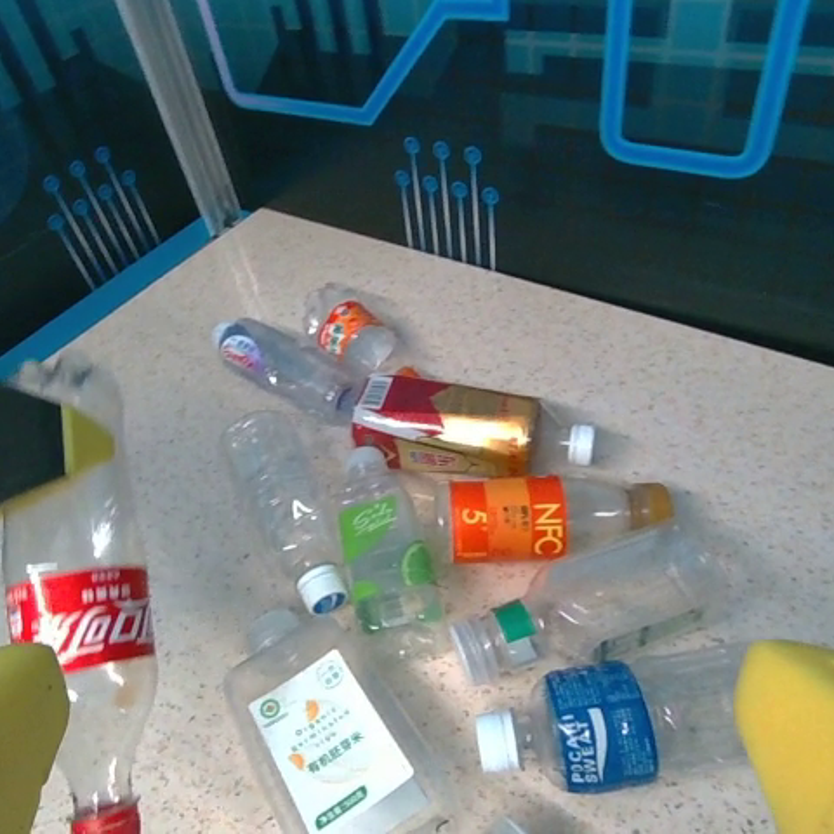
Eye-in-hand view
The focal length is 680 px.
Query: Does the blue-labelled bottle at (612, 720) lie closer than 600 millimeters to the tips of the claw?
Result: yes
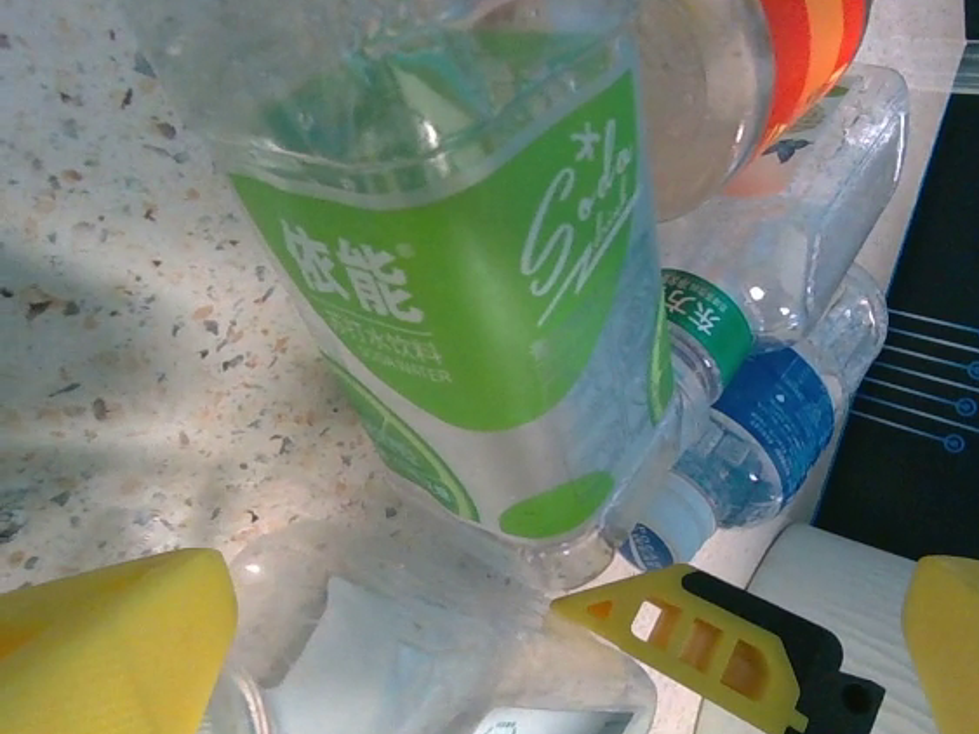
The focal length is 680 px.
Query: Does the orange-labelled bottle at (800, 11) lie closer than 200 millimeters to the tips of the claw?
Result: yes
